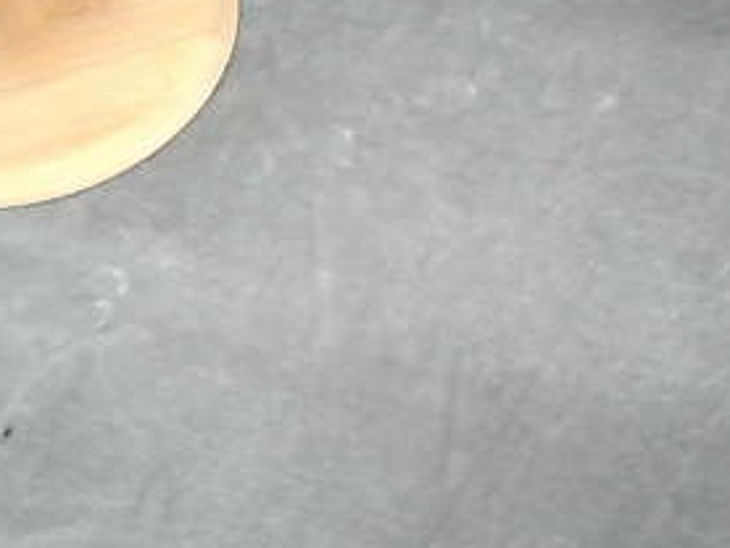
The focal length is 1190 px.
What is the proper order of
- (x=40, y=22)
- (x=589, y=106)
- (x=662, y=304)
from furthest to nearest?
(x=40, y=22)
(x=589, y=106)
(x=662, y=304)

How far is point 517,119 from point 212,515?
0.163 metres

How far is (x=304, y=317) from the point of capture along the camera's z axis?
36.1 cm

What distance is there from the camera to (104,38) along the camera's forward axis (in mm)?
418

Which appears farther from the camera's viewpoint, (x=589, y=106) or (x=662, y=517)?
(x=589, y=106)

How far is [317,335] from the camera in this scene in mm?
358

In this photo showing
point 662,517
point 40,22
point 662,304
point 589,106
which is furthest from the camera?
point 40,22

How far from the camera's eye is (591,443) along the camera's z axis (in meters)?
0.329

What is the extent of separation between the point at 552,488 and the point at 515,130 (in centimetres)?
12.6

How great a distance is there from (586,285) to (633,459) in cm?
5.8

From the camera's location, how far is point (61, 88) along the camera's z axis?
407mm

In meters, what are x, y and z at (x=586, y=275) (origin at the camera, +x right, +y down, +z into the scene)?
(0.067, 0.000, 0.359)

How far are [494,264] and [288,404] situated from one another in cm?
7.6

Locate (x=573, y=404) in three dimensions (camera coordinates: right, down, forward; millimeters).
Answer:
(59, 37, 337)

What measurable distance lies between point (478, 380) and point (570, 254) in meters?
0.052

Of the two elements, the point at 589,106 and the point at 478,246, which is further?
the point at 589,106

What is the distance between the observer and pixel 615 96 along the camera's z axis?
0.395 metres

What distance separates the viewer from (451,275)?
364mm

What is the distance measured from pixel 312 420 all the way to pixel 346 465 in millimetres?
18

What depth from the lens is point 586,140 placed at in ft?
1.267

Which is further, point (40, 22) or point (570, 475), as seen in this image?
point (40, 22)

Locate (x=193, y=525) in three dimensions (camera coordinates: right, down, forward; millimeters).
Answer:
(-48, 70, 328)

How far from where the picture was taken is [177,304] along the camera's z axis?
0.369 m
